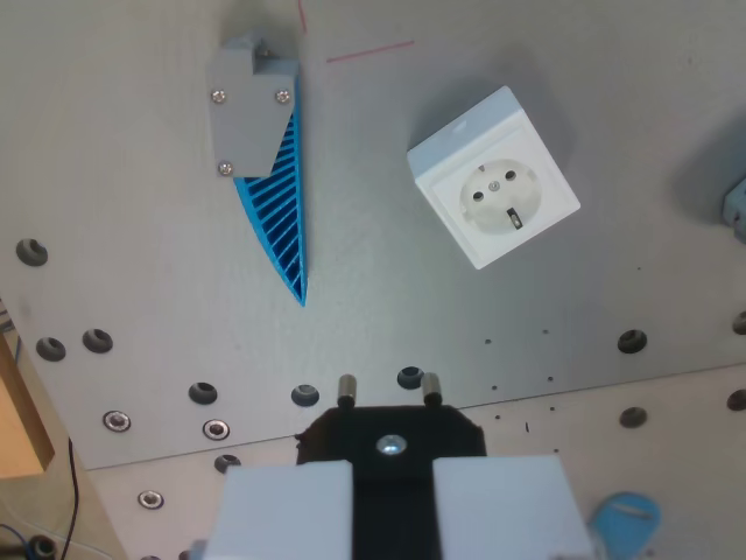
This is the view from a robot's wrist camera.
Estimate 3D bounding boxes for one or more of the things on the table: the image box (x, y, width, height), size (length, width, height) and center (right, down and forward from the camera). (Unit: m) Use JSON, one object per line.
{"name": "white power socket", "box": [408, 86, 172, 184], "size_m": [0.062, 0.060, 0.050], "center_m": [0.060, -0.055, 0.365]}

